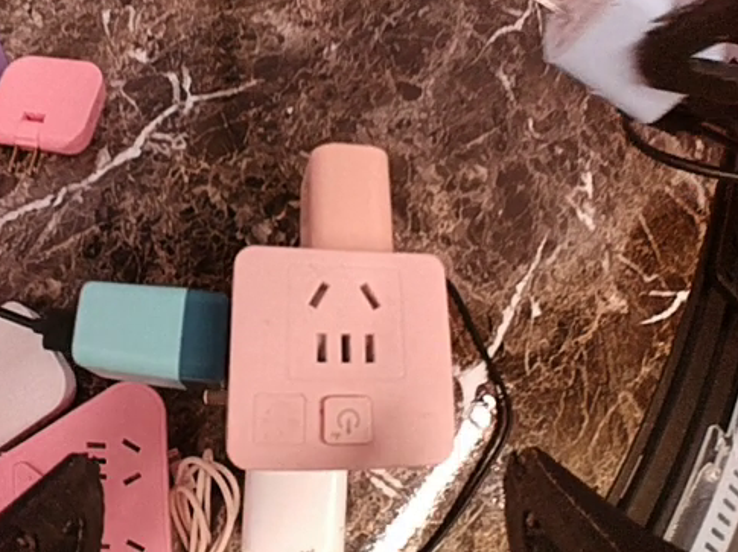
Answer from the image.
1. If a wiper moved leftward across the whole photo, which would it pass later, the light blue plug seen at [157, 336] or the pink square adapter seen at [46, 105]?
The pink square adapter
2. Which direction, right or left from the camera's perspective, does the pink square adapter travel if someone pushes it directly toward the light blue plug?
Right
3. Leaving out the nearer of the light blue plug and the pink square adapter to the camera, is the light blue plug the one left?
No
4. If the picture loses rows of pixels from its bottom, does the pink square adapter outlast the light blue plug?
Yes
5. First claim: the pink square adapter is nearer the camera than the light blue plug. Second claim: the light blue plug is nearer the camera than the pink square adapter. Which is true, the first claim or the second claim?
The second claim
